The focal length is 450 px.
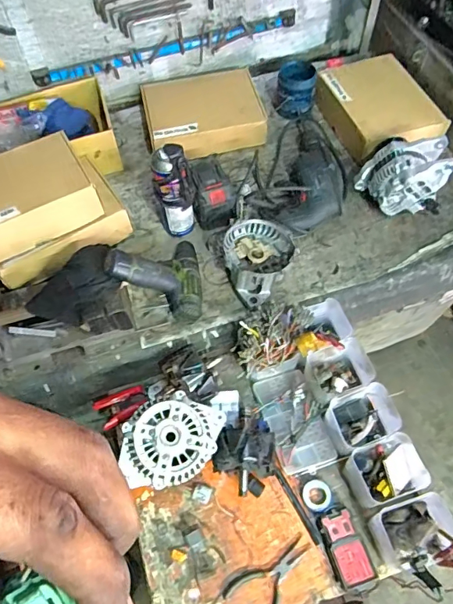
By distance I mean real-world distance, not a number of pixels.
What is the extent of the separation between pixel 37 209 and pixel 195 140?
41.8 centimetres

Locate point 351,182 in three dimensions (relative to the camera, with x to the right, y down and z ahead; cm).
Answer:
(28.4, -27.2, 103.7)

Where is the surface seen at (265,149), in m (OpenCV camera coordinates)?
(0.097, -0.375, 1.115)

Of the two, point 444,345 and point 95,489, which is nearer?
point 95,489

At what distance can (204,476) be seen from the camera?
0.798 m

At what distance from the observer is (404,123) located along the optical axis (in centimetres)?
103.9

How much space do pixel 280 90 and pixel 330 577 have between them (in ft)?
3.413

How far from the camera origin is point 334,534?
730 millimetres

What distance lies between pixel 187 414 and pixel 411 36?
108.0 centimetres

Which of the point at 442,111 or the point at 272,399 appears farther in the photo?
the point at 442,111

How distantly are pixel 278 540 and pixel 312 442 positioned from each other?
0.557 ft

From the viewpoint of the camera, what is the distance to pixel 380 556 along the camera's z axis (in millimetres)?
715

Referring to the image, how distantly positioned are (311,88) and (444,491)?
3.701 feet

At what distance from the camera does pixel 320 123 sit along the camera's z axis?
3.794ft

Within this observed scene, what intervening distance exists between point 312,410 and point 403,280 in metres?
0.335

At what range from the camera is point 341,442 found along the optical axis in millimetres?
767

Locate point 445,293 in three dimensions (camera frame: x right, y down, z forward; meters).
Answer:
(0.508, -0.019, 1.054)

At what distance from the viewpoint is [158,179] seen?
2.706ft

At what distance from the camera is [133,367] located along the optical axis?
87.4cm

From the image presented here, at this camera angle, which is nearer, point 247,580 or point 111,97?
point 247,580

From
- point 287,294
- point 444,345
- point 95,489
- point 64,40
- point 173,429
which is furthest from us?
point 444,345

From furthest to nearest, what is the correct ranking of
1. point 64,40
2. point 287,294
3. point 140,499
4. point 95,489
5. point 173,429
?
1. point 64,40
2. point 287,294
3. point 140,499
4. point 173,429
5. point 95,489

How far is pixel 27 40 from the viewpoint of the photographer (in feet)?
3.282
